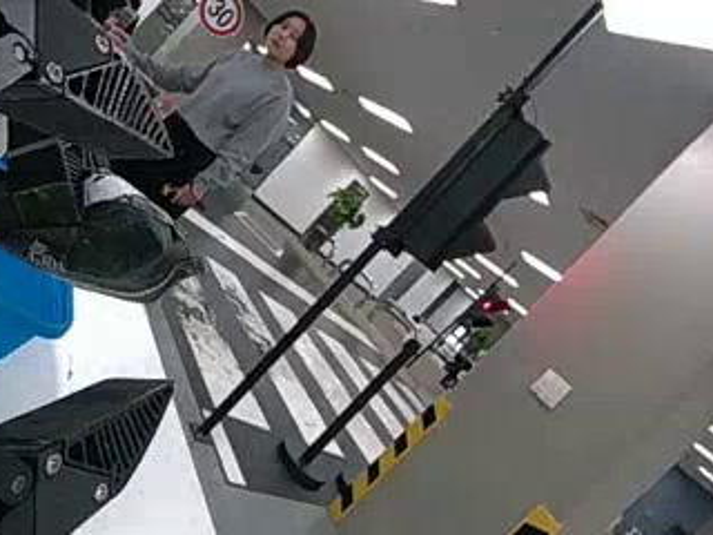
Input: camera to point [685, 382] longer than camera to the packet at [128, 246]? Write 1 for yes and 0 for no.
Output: 1
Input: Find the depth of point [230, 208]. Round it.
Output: 7.2m
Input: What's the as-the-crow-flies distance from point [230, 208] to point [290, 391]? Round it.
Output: 4.5m
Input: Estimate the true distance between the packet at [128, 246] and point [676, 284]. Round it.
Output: 2.3m
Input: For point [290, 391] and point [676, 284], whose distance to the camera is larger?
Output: point [290, 391]
